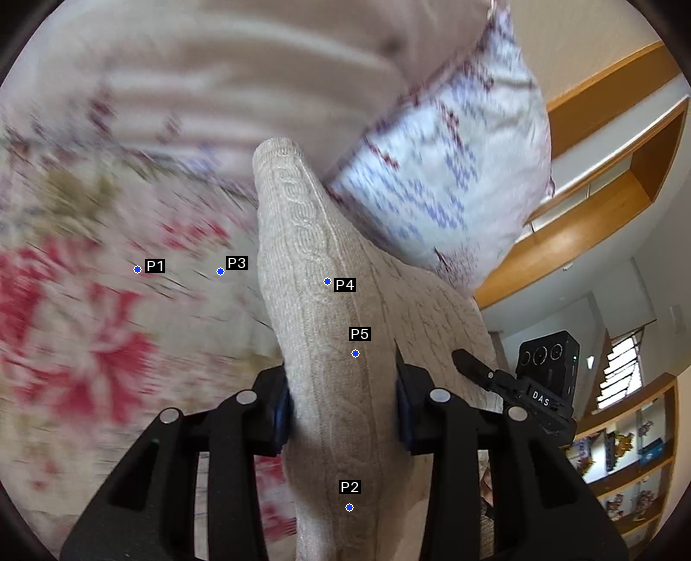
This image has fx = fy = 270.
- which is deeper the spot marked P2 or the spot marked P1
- The spot marked P1
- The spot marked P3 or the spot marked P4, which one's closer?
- The spot marked P4
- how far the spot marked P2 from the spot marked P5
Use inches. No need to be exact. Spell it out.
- Two inches
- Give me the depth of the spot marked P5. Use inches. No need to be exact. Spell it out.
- Three inches
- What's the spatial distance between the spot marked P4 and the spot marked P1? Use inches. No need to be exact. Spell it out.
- Five inches
